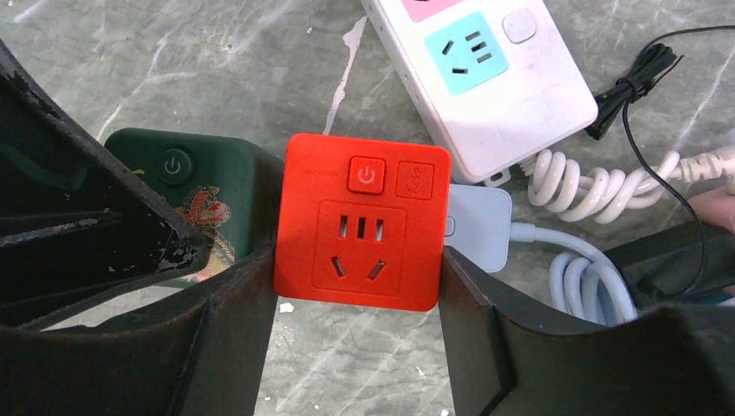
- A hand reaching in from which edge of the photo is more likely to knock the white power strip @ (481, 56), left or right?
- Right
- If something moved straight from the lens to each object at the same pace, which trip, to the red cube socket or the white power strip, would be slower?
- The white power strip
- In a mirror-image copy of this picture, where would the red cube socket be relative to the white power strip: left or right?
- Right
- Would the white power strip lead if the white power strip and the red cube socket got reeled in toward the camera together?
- No
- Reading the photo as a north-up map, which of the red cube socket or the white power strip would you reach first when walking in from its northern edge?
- The white power strip
